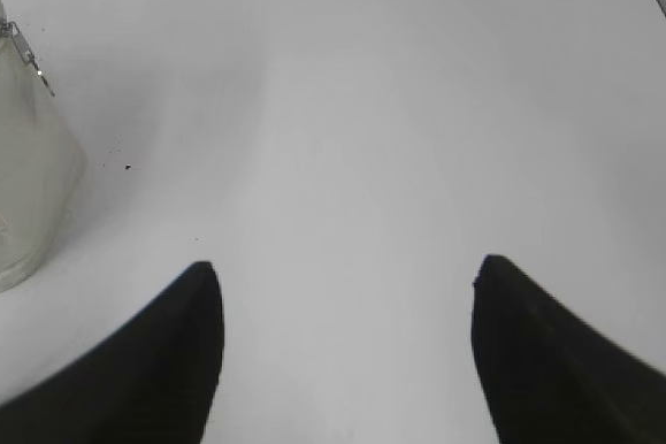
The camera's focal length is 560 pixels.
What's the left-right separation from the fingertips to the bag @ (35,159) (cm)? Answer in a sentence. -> The arm's lateral step to align the jaws with the bag @ (35,159) is 18.6cm left.
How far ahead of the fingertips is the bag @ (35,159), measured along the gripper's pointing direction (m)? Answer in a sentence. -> Ignoring sideways offset, the bag @ (35,159) is ahead of the fingertips along the tool axis by 0.225m.
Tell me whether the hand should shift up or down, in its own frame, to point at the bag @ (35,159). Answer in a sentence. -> For pointing at the bag @ (35,159), the required vertical shift in the gripper frame is down.
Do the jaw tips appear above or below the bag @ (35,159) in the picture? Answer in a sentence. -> The jaw tips appear below the bag @ (35,159) in the picture.
